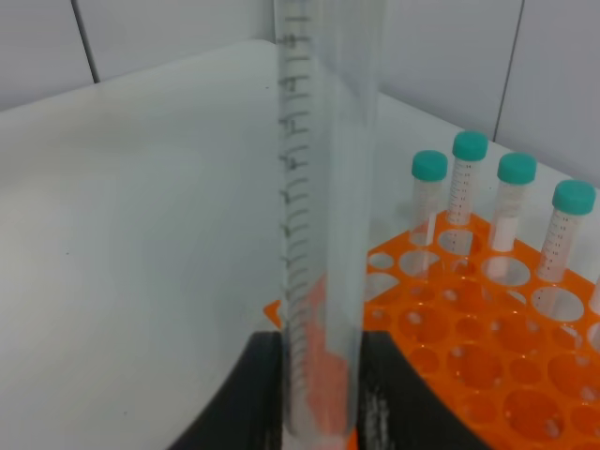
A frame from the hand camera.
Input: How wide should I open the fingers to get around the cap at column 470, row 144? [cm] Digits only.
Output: 2.0
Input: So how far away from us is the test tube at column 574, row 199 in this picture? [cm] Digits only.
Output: 29.9
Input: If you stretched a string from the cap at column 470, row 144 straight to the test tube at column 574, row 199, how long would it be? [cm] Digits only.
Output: 7.0
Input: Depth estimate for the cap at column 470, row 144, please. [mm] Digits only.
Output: 345
